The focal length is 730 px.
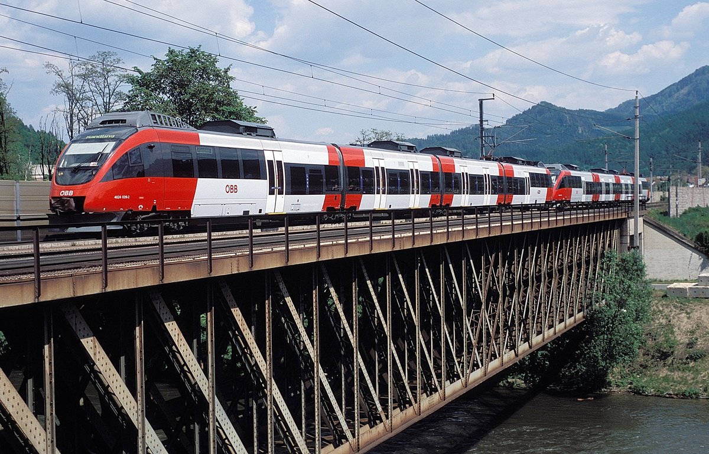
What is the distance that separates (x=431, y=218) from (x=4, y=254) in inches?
570

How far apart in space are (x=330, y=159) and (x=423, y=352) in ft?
30.5

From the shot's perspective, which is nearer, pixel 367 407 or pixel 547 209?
pixel 367 407

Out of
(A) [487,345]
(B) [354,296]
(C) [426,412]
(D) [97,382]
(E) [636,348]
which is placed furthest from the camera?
(E) [636,348]

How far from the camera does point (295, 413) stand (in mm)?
19094

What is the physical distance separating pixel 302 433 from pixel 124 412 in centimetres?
635

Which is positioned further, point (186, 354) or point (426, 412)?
point (426, 412)

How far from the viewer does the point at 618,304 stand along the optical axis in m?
45.4

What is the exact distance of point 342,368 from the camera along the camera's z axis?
61.9ft

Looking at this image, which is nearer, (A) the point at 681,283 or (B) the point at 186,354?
(B) the point at 186,354

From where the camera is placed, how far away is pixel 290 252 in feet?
51.1

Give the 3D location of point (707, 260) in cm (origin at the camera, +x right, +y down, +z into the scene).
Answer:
(3197, 305, 6650)

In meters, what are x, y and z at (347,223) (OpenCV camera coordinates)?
(-0.18, -0.09, 17.98)

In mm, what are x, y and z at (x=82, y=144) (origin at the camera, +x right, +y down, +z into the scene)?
(-7660, -2312, 20672)

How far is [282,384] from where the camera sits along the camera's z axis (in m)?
20.6

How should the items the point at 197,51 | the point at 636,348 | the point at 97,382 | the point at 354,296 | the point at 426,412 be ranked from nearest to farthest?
the point at 97,382
the point at 354,296
the point at 426,412
the point at 636,348
the point at 197,51

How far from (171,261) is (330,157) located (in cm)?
1697

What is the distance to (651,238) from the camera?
67812 millimetres

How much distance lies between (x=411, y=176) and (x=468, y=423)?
13.4m

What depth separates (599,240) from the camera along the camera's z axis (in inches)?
1917

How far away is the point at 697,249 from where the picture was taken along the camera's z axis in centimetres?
6694

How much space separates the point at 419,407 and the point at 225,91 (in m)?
38.1

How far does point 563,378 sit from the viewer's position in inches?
1908
